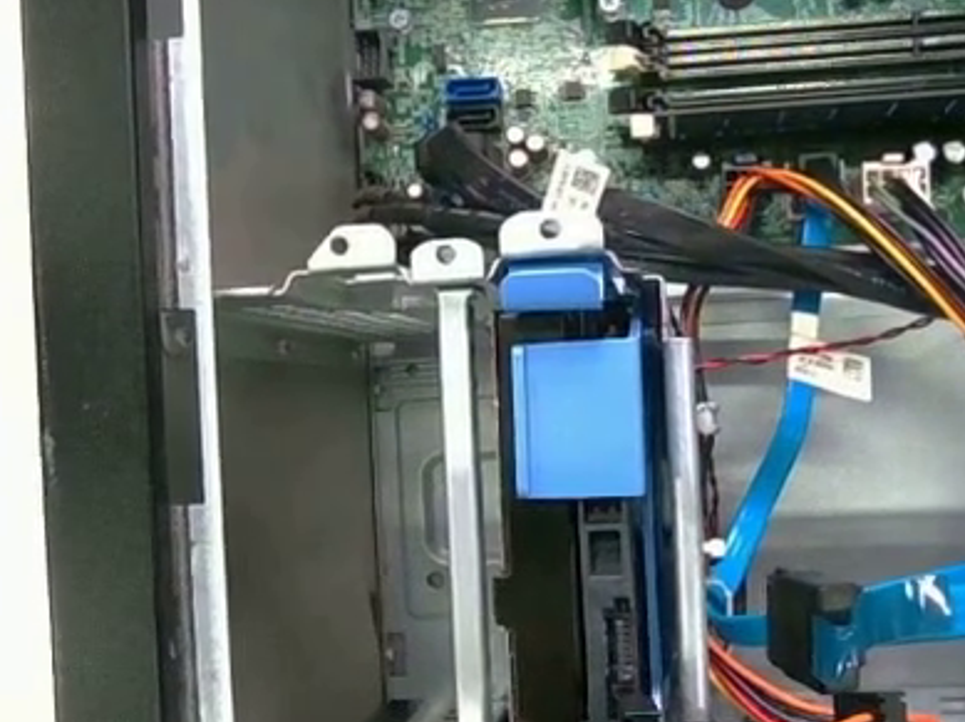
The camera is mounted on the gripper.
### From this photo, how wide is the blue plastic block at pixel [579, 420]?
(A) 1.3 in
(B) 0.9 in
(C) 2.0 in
B

